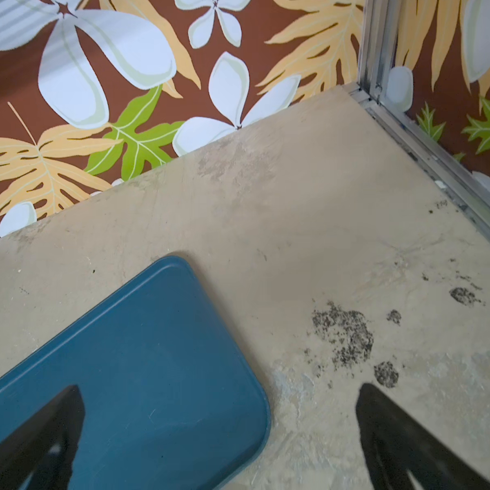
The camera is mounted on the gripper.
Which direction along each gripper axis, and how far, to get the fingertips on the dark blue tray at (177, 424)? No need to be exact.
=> 4 cm left, 17 cm down and 10 cm forward.
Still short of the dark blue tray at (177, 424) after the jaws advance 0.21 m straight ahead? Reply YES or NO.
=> NO.
